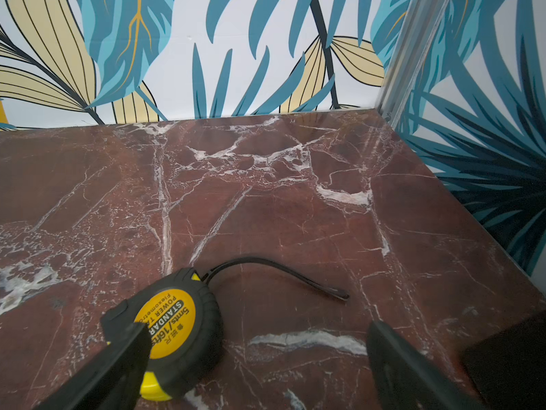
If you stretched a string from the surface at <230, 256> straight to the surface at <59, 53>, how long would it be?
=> In the real scene, the surface at <230, 256> and the surface at <59, 53> are separated by 15.2 inches, point to point.
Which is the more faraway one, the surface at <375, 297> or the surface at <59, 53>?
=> Checking the surface at <375, 297> against the surface at <59, 53>, the farther from the camera turns out to be the surface at <59, 53>.
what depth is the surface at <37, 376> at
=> From the viewpoint of this photo, the surface at <37, 376> is 5.9 inches away.
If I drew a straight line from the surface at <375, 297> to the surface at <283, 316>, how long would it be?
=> Going straight from the surface at <375, 297> to the surface at <283, 316> covers 3.2 inches.
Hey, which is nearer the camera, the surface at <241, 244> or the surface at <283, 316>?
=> Comparing how far the surface at <241, 244> and the surface at <283, 316> are from the camera, the nearer is the surface at <283, 316>.
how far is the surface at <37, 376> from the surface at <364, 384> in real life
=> Between the surface at <364, 384> and the surface at <37, 376>, the distance is 9.0 inches.
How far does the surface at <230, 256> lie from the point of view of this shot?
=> The image puts the surface at <230, 256> at a depth of 8.6 inches.
